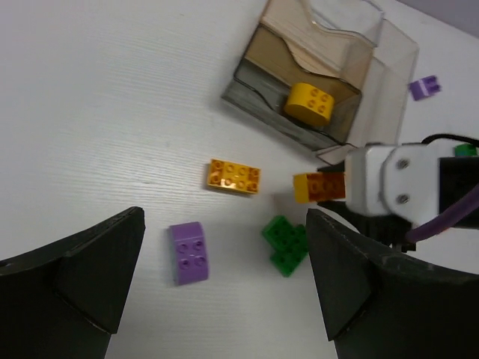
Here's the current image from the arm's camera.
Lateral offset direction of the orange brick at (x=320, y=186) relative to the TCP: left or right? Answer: right
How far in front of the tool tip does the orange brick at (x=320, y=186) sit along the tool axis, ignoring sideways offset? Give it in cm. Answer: 11.1 centimeters
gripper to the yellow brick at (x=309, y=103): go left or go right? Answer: right
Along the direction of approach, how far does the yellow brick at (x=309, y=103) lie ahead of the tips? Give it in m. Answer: 0.232 meters
